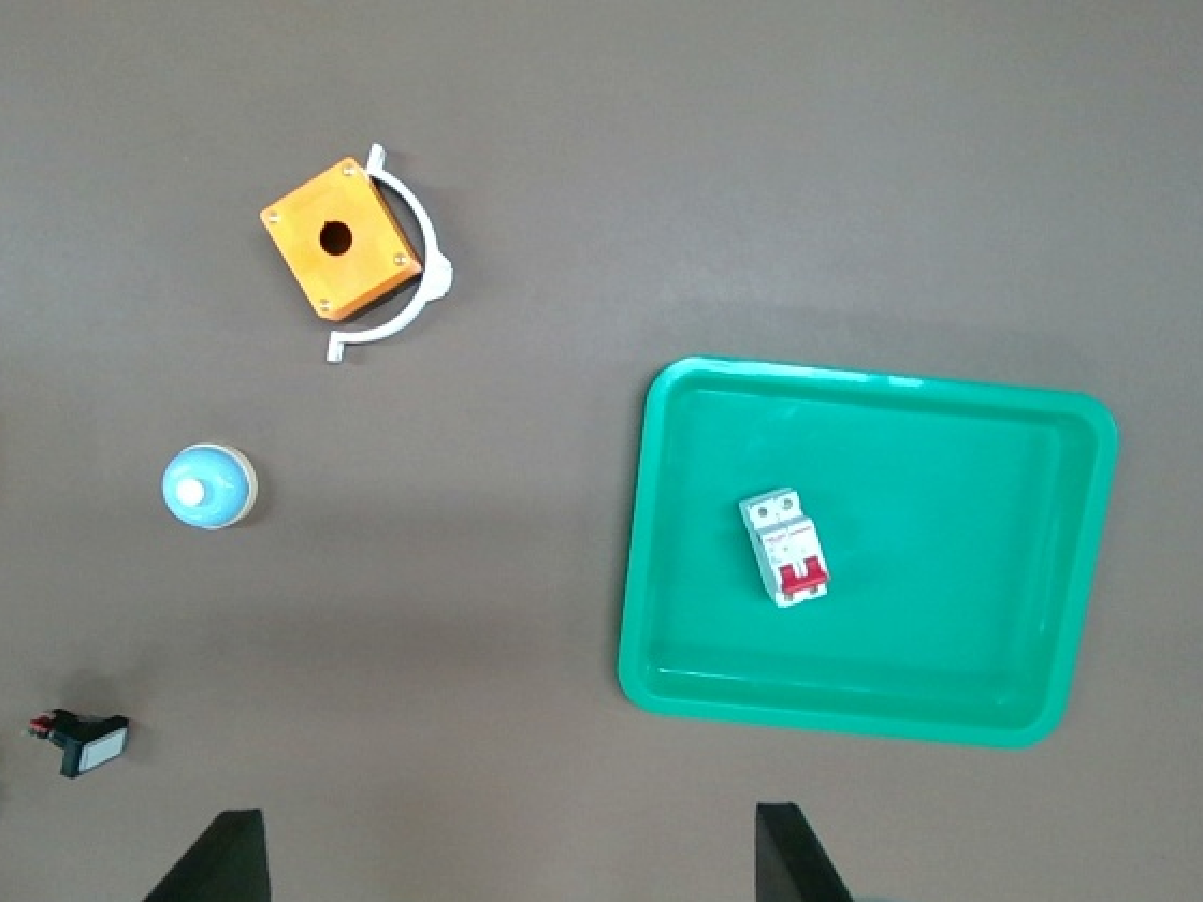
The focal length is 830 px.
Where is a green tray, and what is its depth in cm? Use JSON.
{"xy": [948, 604], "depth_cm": 62.5}
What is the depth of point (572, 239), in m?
0.591
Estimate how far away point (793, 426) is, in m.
0.607
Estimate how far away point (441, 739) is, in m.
0.657
